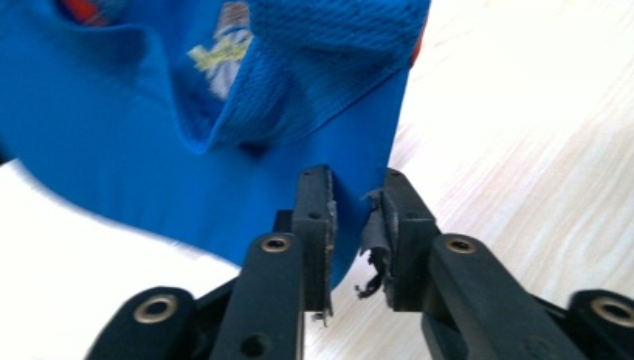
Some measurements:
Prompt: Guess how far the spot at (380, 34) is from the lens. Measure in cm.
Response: 8.8

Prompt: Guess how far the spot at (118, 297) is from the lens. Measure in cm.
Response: 25.5

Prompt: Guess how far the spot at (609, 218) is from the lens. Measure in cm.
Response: 19.8

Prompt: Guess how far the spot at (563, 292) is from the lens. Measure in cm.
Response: 18.1

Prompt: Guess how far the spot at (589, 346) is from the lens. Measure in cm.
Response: 5.3

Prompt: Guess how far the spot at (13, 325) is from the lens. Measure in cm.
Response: 26.8

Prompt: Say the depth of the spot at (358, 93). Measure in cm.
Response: 9.6

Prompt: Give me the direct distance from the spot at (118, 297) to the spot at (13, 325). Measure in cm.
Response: 9.4

